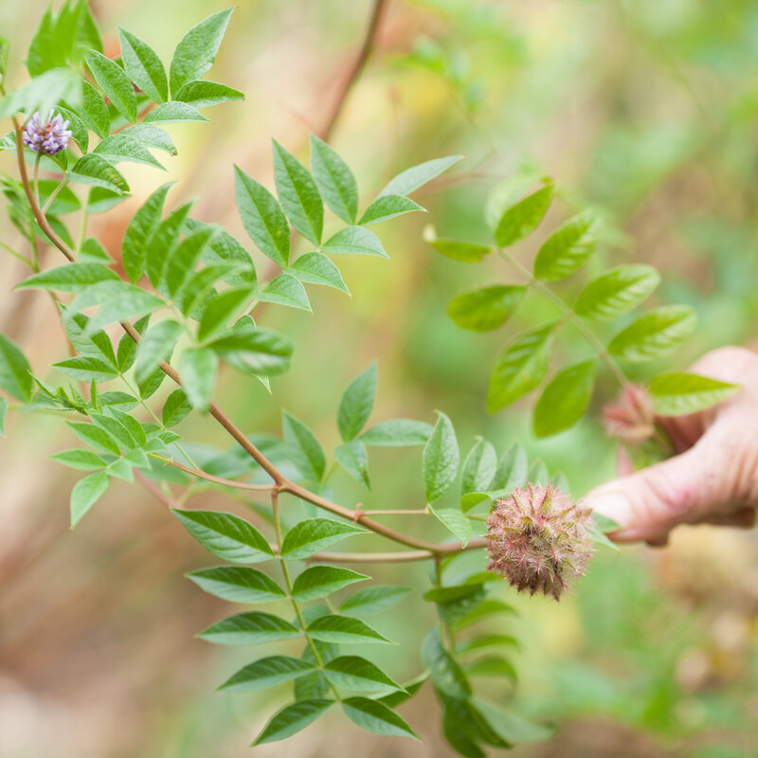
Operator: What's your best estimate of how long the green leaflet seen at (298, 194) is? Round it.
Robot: 0.04 m
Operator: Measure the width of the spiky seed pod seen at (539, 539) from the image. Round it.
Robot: 0.03 m
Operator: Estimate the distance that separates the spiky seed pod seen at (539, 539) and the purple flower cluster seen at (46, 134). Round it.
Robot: 0.18 m
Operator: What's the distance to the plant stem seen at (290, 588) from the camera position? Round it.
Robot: 0.34 m
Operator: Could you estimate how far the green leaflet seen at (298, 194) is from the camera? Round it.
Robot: 0.35 m
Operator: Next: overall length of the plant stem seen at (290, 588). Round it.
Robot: 0.07 m
